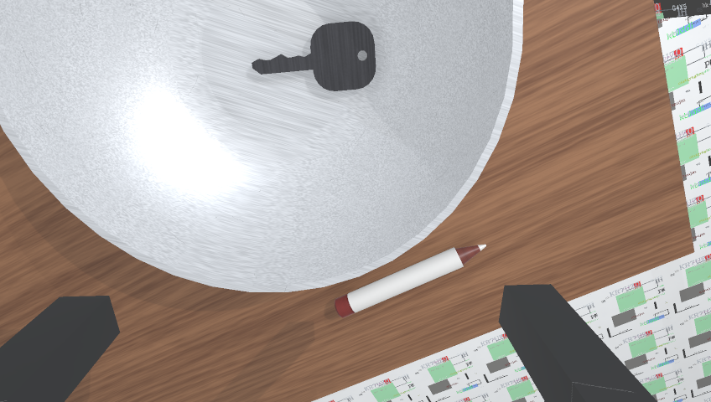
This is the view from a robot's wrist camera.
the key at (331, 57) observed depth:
6.1 inches.
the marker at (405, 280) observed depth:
7.7 inches.
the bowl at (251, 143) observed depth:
6.7 inches.
